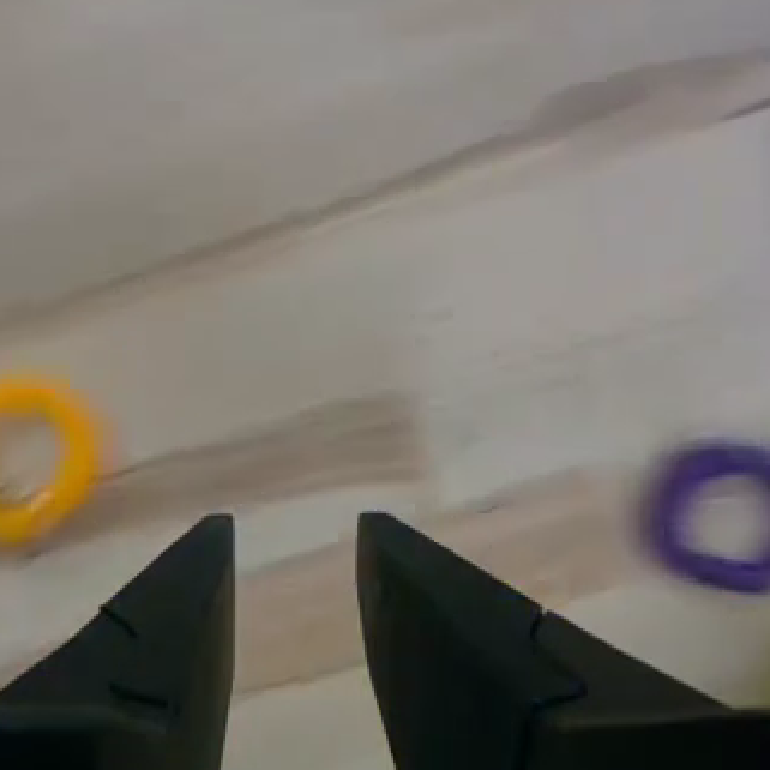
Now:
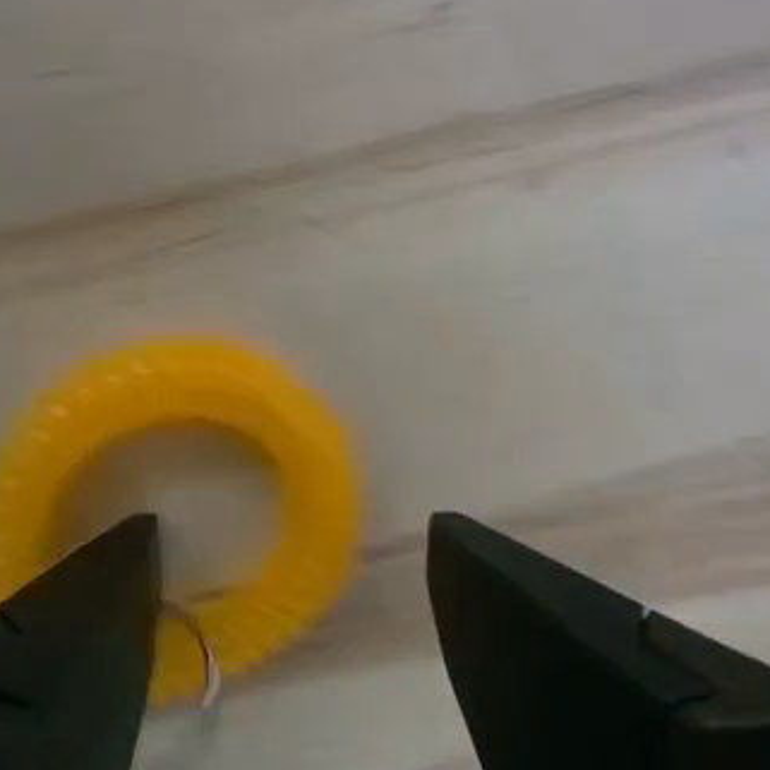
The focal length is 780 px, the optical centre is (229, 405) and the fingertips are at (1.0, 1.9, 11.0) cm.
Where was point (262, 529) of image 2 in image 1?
[58, 460]
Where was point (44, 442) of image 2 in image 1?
out of view
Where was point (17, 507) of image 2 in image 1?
out of view
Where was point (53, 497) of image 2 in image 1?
out of view
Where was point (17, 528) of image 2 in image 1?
out of view
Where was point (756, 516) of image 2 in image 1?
[356, 441]
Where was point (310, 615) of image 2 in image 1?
[75, 505]
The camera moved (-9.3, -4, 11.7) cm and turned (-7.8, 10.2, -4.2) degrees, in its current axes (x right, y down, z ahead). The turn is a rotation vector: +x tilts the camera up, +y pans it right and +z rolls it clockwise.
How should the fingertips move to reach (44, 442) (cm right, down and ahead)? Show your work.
Same point in image 1: out of view, so can't triangulate
Estimated depth ≈ 9.6 cm
Right of the camera = (x − centre x) × depth / focal length = (44 − 229) × 9.6 / 780 = -2.3 cm
Down from the camera = (y − centre y) × depth / focal length = (442 − 405) × 9.6 / 780 = 0.5 cm
From the fingertips = (right, down, depth) − fingertips = (-2.3, 0.5, 9.6) − (1.0, 1.9, 11.0) = (-3.3, -1.4, -1.4) cm
Would the fingertips close on that exact spot? no
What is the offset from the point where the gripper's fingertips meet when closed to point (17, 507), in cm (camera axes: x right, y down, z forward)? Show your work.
Same point in image 1: out of view, so can't triangulate
Estimated depth ≈ 9.7 cm
Right of the camera = (x − centre x) × depth / focal length = (17 − 229) × 9.7 / 780 = -2.6 cm
Down from the camera = (y − centre y) × depth / focal length = (507 − 405) × 9.7 / 780 = 1.3 cm
From the fingertips = (right, down, depth) − fingertips = (-2.6, 1.3, 9.7) − (1.0, 1.9, 11.0) = (-3.6, -0.6, -1.3) cm
Would the fingertips close on that exact spot? maybe
